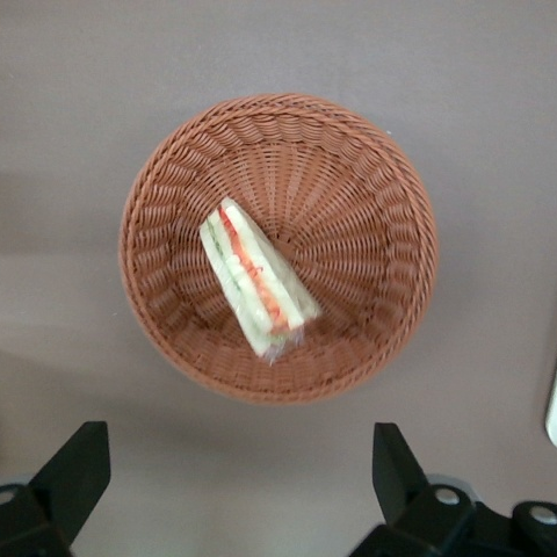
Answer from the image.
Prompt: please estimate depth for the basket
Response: about 439 mm

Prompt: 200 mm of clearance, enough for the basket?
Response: no

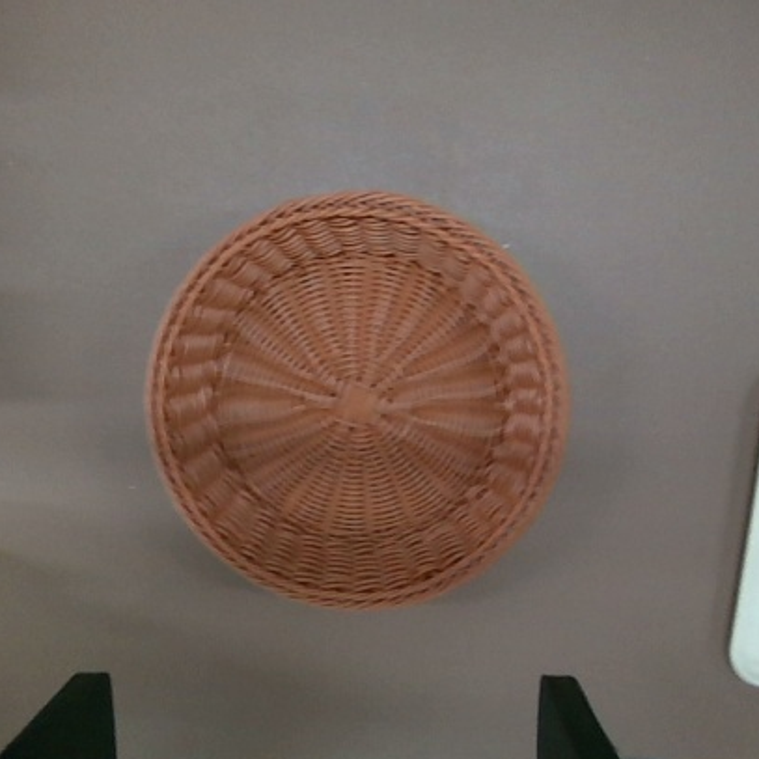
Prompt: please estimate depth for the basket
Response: about 547 mm

